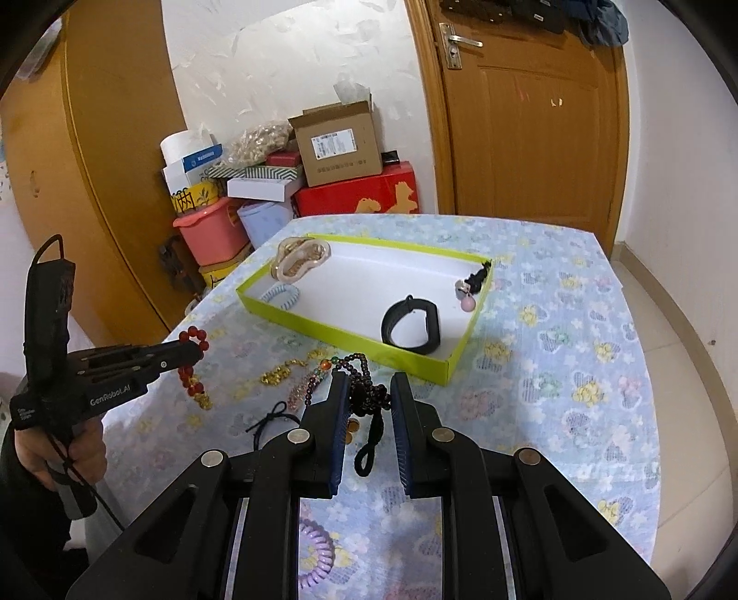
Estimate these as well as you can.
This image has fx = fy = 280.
### Is the spot at pixel (257,272) further back in the scene than the spot at pixel (419,312)?
(1) Yes
(2) No
1

### From the camera, how far is the spot at pixel (380,471)?
(1) 7.4 cm
(2) 11.4 cm
(3) 17.6 cm
(4) 27.2 cm
3

### Depth reading at the spot at pixel (507,84)?
(1) 12.6 cm
(2) 64.4 cm
(3) 21.7 cm
(4) 37.4 cm
2

### If I'm looking through this camera, how far away is the spot at pixel (425,195)?
(1) 49.1 cm
(2) 101.2 cm
2

### I'd like the distance from the camera to the spot at pixel (473,412).
(1) 19.6 cm
(2) 38.5 cm
(3) 75.6 cm
1

